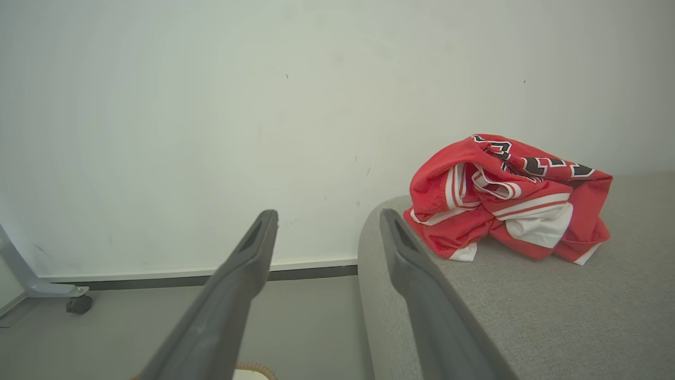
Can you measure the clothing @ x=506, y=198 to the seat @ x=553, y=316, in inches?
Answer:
5.1 inches
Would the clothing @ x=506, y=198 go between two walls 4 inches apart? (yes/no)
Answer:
no
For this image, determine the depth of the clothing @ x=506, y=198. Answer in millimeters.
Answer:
286 millimeters
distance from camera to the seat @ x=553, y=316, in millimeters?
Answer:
248 millimeters
